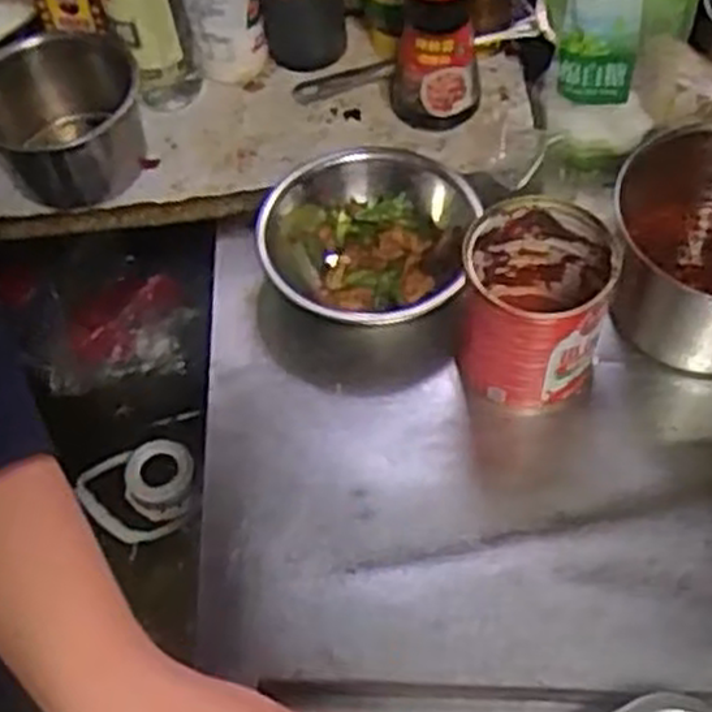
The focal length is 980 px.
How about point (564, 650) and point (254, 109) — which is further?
point (254, 109)

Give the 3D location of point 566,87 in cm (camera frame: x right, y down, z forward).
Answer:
(16.8, -21.2, 79.3)

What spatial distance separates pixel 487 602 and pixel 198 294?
28.08 inches

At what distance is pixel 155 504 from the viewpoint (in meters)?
1.029

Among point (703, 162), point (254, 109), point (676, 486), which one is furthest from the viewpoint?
point (254, 109)

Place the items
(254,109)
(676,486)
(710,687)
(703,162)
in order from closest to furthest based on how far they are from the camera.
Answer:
(710,687), (676,486), (703,162), (254,109)

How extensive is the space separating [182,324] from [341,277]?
0.434 meters

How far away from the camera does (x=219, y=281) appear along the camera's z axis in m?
0.804

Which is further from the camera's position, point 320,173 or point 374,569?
point 320,173

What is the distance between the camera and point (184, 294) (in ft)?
3.965

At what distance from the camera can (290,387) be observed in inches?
28.69

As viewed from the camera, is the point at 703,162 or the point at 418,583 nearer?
the point at 418,583

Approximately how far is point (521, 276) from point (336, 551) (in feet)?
0.824

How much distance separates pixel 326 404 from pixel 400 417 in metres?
0.055

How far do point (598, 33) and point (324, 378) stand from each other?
0.331m

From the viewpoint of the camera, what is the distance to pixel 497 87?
86.5 cm

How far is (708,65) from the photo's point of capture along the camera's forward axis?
79.4 centimetres

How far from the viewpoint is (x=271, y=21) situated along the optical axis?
0.852 metres

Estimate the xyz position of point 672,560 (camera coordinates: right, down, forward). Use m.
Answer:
(0.206, 0.134, 0.633)

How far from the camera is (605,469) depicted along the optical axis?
68.7 cm

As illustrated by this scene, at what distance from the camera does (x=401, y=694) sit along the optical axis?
59.6cm

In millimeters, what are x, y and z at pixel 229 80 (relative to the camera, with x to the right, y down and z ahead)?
(-111, -242, 880)

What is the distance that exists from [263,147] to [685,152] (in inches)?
13.25
